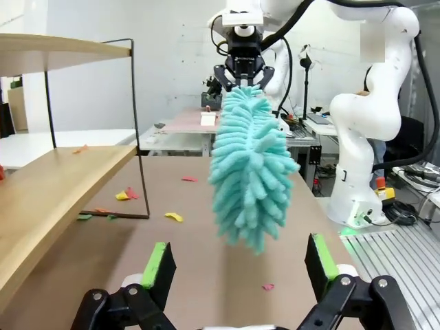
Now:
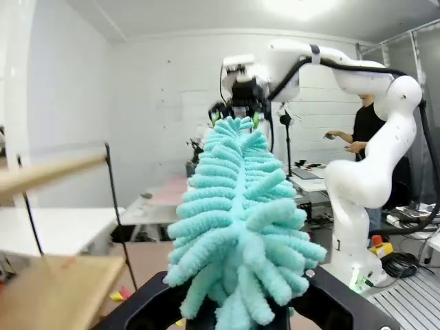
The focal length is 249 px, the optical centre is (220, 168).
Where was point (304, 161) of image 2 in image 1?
[321, 108]
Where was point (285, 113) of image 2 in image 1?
[306, 57]
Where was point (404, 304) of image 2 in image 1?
[399, 249]
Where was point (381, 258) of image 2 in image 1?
[382, 201]
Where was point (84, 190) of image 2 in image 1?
[98, 117]
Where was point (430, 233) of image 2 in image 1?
[432, 188]
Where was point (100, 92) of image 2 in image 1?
[119, 24]
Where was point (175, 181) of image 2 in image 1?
[189, 114]
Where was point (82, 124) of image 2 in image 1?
hidden
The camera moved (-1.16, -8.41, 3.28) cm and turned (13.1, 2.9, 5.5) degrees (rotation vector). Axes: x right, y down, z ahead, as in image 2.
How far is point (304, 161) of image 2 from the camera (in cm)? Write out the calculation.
In image 1: (321, 108)
Lens distortion: too large to triangulate
Depth by eye ≈ 254.2 cm
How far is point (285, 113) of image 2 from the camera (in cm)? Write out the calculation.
In image 1: (306, 57)
Lens distortion: too large to triangulate
Depth by eye ≈ 211.0 cm
